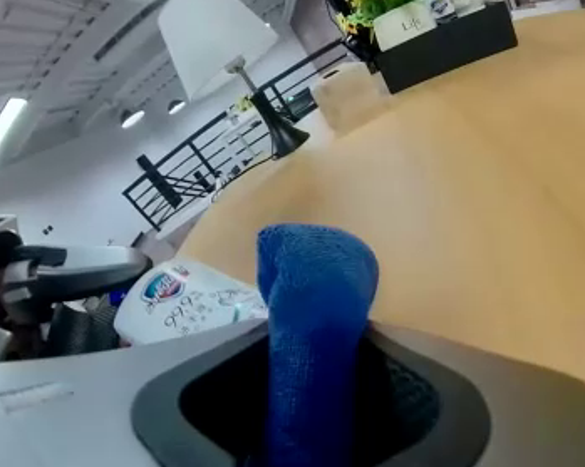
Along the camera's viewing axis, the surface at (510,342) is 8.6 cm out.
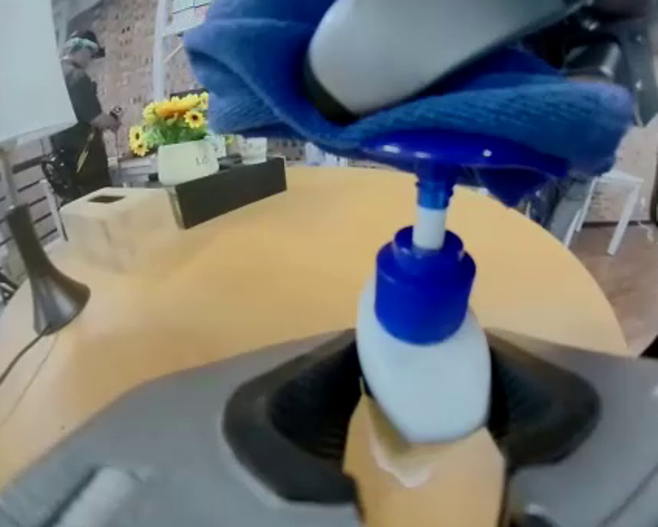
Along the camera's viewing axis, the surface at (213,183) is 41.5 cm out.
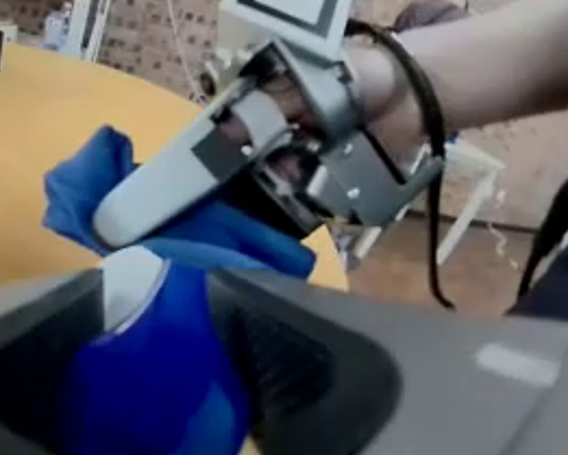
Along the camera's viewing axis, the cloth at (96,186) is 13.8 cm out.
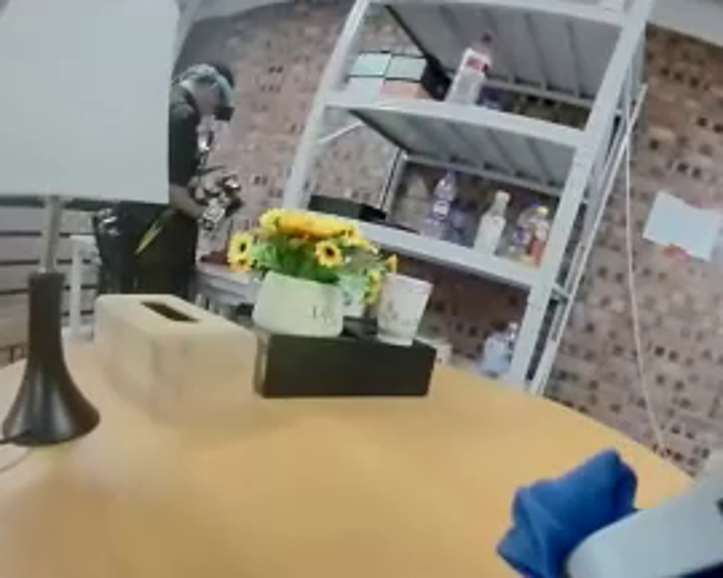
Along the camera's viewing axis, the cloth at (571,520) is 11.2 cm out.
